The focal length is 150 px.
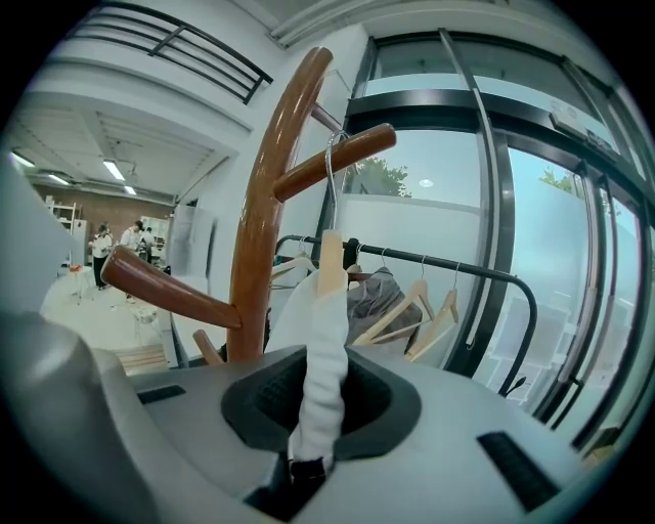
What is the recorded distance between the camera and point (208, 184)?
5.923ft

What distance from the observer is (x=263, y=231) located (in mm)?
105

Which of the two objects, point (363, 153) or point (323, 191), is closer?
point (363, 153)

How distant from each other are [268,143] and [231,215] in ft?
4.419

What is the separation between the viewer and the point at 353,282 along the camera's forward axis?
49.8 centimetres

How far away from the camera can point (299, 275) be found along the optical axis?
0.964m

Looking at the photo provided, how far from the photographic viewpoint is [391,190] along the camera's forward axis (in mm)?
860

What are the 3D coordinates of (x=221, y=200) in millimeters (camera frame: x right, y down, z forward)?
(-1102, -698, 1355)

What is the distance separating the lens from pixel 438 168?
0.716 metres

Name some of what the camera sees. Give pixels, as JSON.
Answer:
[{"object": "hanger", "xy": [330, 260]}]

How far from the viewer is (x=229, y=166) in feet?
4.499

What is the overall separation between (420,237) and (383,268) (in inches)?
17.84

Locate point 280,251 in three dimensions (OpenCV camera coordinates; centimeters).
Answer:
(-24.9, -8.4, 80.5)

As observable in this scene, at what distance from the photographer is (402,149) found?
32.65 inches

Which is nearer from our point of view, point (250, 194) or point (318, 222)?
point (250, 194)

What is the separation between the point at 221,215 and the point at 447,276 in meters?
1.842

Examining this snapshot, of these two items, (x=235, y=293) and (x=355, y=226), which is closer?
(x=235, y=293)

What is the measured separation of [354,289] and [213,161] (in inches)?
105.24
